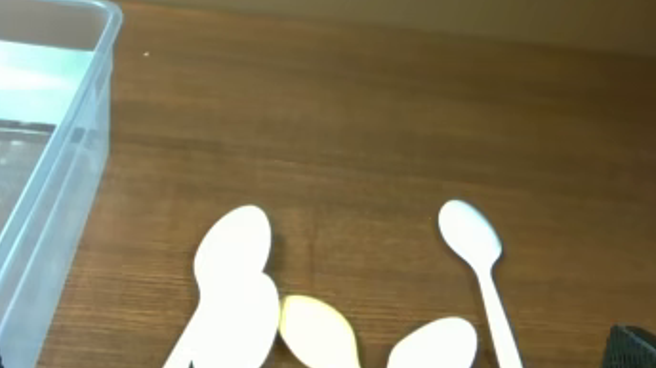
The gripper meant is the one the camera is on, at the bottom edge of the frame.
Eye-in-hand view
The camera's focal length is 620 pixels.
gripper tip distance to the yellow spoon seen at x=315, y=328 (meters): 0.222
